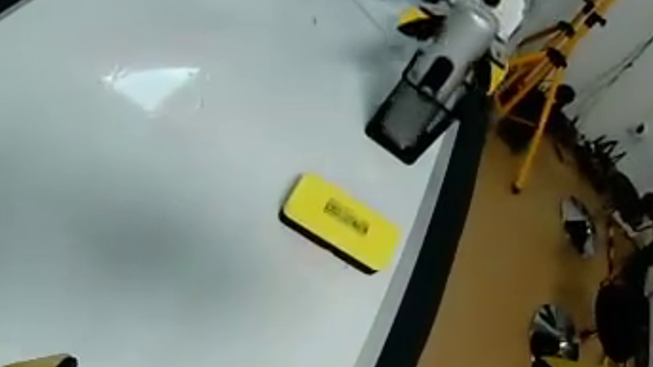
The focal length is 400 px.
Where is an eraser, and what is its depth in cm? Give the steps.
Location: (343, 221)
Edges: (287, 190), (394, 256)
Apparent size = √((394 − 287)² + (256 − 190)²) = 126 px
Actual size ≈ 11.7 cm
Depth = focal length × actual size / apparent size = 400 × 11.7 / 126 = 37.1 cm
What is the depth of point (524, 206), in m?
1.776
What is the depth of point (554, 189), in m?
1.959
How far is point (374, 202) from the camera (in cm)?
42.2
